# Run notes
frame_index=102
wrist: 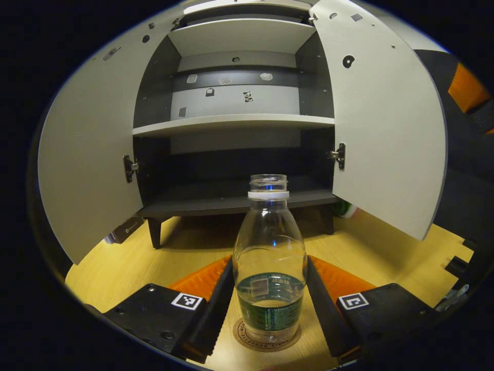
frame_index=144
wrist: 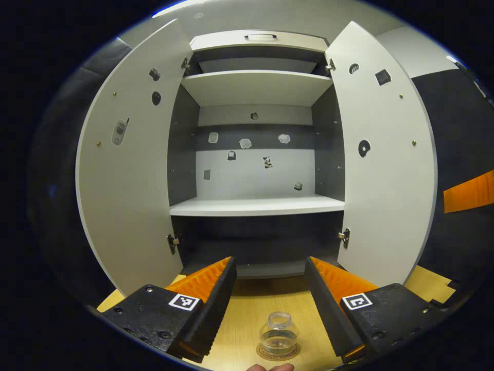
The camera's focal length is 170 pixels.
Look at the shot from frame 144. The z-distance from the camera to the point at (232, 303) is 379 mm.
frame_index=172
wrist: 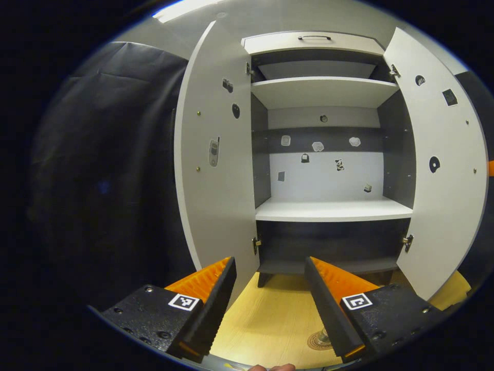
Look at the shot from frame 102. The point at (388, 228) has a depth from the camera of 350 mm.
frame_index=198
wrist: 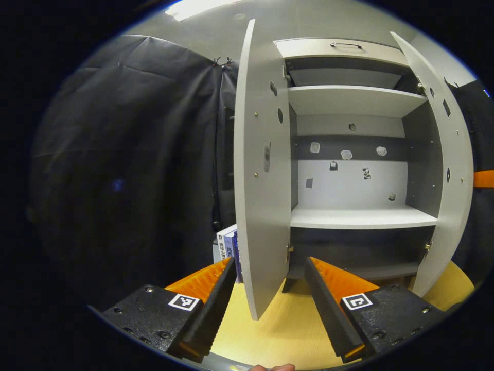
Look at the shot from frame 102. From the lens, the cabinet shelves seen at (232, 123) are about 309 mm away.
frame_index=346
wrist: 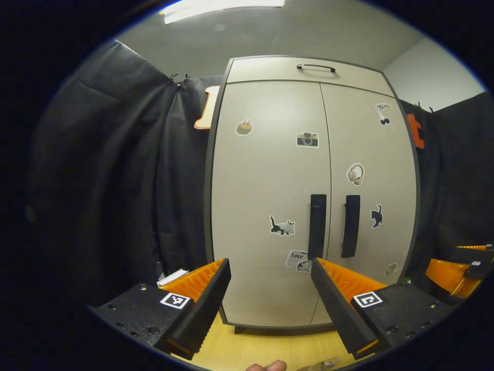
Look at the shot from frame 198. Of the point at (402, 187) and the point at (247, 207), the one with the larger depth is the point at (402, 187).
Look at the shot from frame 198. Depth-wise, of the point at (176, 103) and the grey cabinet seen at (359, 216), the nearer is the grey cabinet seen at (359, 216).
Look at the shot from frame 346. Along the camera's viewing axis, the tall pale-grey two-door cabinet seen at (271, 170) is 317 mm out.
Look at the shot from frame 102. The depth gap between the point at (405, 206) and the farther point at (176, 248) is 230 mm.
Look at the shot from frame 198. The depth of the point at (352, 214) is 449 mm.
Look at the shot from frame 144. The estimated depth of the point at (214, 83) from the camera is 440 mm.
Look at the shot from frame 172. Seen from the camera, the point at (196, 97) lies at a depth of 210 mm.
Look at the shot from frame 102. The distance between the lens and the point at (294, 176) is 543 mm.
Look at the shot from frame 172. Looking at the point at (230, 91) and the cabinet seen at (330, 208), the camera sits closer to the point at (230, 91).
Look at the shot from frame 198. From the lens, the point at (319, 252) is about 523 mm away.
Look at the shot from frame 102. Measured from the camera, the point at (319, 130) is 400 mm away.
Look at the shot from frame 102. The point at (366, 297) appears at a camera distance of 50 mm.
